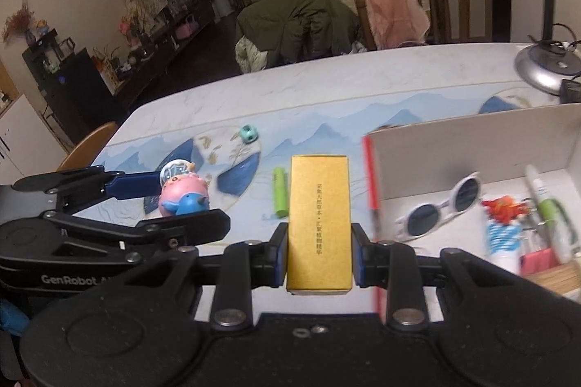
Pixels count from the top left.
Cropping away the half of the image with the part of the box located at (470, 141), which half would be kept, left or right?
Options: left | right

left

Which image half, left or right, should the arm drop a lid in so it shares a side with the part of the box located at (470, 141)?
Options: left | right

right

